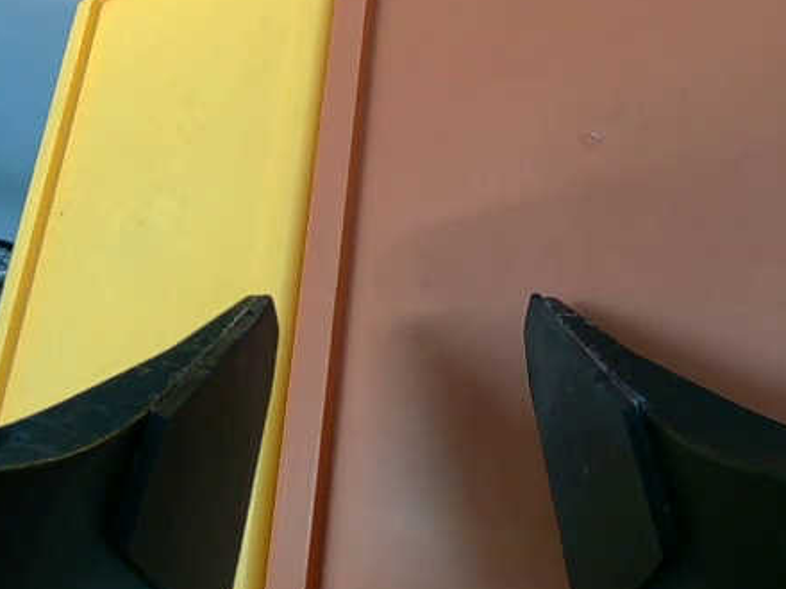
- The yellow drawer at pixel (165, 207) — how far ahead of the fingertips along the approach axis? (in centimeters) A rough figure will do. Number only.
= 9
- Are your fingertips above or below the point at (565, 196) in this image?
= Below
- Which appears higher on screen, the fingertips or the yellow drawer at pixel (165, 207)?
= The yellow drawer at pixel (165, 207)
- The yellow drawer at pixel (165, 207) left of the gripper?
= Yes
